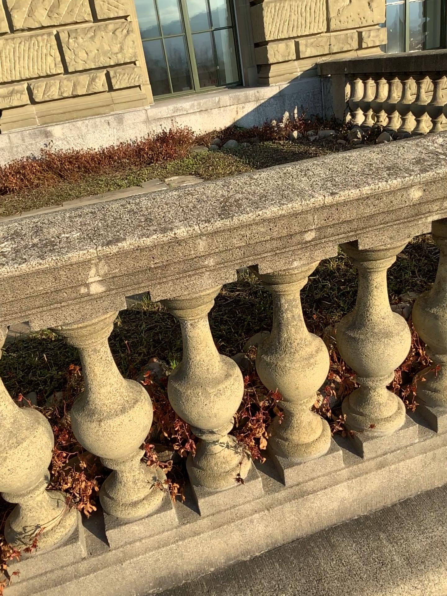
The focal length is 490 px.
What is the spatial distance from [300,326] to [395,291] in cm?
107

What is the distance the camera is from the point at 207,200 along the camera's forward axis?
1046 millimetres

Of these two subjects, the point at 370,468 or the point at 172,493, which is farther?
the point at 370,468

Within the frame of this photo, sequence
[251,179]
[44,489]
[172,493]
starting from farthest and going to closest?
1. [172,493]
2. [44,489]
3. [251,179]

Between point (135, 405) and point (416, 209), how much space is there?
83 cm

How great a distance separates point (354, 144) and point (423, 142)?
170 millimetres

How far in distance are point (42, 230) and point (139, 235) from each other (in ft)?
0.72

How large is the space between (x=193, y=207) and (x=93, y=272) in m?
0.24

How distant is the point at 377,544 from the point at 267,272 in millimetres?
897

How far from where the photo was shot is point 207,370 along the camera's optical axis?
4.12 feet

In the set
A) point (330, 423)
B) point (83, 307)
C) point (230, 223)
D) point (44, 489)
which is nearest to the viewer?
point (230, 223)

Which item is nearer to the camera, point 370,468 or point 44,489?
point 44,489

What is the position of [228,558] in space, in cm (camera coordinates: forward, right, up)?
(144, 2, -78)

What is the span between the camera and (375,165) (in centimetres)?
112

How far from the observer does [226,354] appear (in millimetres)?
2002

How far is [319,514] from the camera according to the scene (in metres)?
1.48

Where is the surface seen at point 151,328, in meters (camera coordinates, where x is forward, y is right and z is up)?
(2.12, -0.30, -0.16)

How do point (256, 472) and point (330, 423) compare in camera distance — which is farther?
point (330, 423)

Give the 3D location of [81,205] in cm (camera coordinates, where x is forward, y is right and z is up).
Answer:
(110, -31, 19)

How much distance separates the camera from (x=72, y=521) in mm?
1317

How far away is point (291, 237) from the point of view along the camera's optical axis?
3.56ft

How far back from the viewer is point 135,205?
3.48 feet

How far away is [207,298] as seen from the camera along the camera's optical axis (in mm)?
1167
